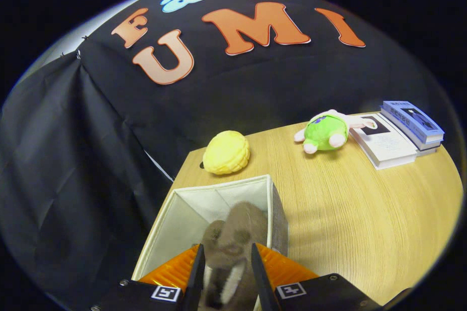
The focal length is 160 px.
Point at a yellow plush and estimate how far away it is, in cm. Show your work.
Pixel: (226, 152)
Opposite edges: (206, 146), (248, 160)
Span in the image = √((248 - 206)² + (160 - 146)²) = 44 px
True span ≈ 13.9 cm
Distance from the camera = focal length × true span / span in the image = 160 × 13.9 / 44 = 50.5 cm
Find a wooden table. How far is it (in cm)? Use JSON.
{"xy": [352, 217], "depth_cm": 26.1}
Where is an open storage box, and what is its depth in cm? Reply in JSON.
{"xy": [181, 212], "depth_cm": 30.9}
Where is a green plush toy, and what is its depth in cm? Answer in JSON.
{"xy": [326, 132], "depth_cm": 34.1}
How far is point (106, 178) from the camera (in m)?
0.724
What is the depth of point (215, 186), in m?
0.271
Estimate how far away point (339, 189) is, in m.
0.325
